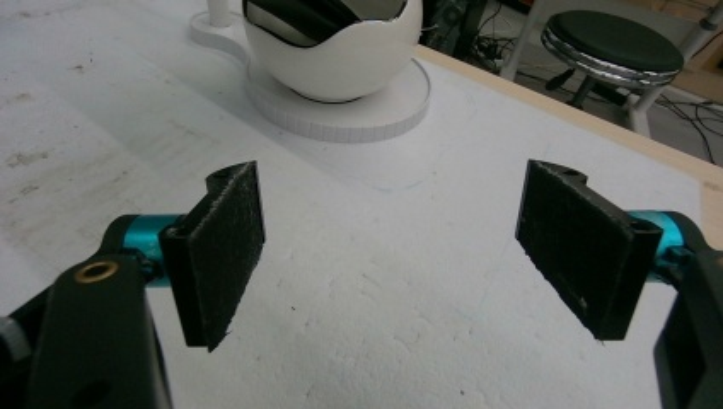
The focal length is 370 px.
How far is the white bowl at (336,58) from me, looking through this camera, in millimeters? 246
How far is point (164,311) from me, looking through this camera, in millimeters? 184
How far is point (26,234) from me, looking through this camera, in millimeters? 202
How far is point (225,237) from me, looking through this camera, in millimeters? 85
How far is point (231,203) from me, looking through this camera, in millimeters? 88
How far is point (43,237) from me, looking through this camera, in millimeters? 202
